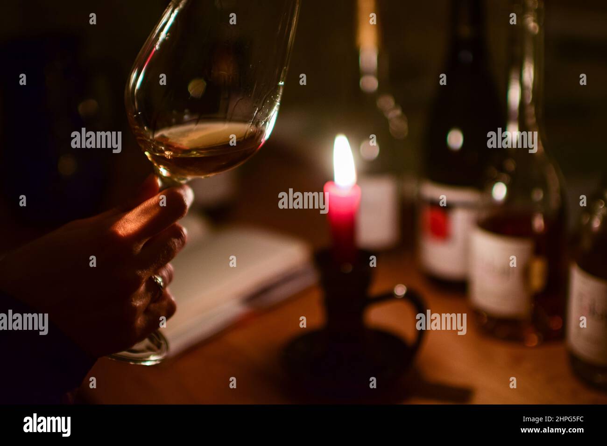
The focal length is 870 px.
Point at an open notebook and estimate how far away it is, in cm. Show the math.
Pixel: (231, 284)
Edge pixels: (161, 329), (304, 242)
Apparent size = √((304 - 161)² + (329 - 242)²) = 167 px
Actual size ≈ 15.1 cm
Depth = focal length × actual size / apparent size = 870 × 15.1 / 167 = 78.7 cm
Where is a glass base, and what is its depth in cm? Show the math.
Pixel: (145, 351)
Edge pixels: (109, 358), (168, 344)
Apparent size = √((168 - 109)² + (358 - 344)²) = 61 px
Actual size ≈ 4.0 cm
Depth = focal length × actual size / apparent size = 870 × 4.0 / 61 = 57.0 cm
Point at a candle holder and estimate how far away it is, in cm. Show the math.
Pixel: (350, 338)
Edge pixels: (339, 399), (363, 250)
Apparent size = √((363 - 339)² + (399 - 250)²) = 151 px
Actual size ≈ 11.0 cm
Depth = focal length × actual size / apparent size = 870 × 11.0 / 151 = 63.4 cm
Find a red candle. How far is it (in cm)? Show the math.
Pixel: (342, 201)
Edge pixels: (342, 135), (343, 262)
Apparent size = √((343 - 342)² + (262 - 135)²) = 127 px
Actual size ≈ 9.3 cm
Depth = focal length × actual size / apparent size = 870 × 9.3 / 127 = 63.7 cm
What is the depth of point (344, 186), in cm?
63.3
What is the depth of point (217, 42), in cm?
53.7
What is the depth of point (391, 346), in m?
0.662
